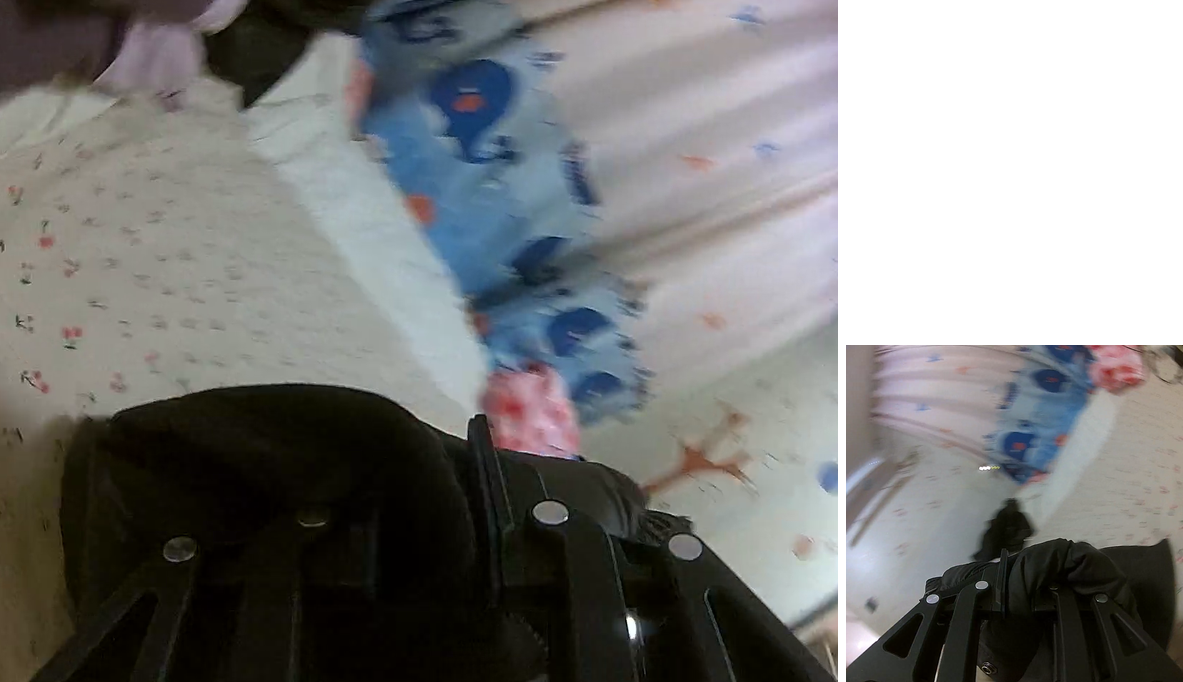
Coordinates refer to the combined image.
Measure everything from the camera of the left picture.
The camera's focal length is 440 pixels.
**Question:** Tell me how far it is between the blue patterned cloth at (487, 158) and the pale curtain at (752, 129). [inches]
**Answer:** The distance of the blue patterned cloth at (487, 158) from the pale curtain at (752, 129) is about 34.0 inches.

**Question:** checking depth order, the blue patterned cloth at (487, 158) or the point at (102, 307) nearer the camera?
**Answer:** Of the blue patterned cloth at (487, 158) and the point at (102, 307), the camera is closer to the point at (102, 307).

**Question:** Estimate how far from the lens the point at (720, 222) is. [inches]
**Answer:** The z-distance from the camera to the point at (720, 222) is 45.3 inches.

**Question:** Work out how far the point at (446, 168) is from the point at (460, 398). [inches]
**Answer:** The 3D distance between the point at (446, 168) and the point at (460, 398) comes to 22.0 inches.

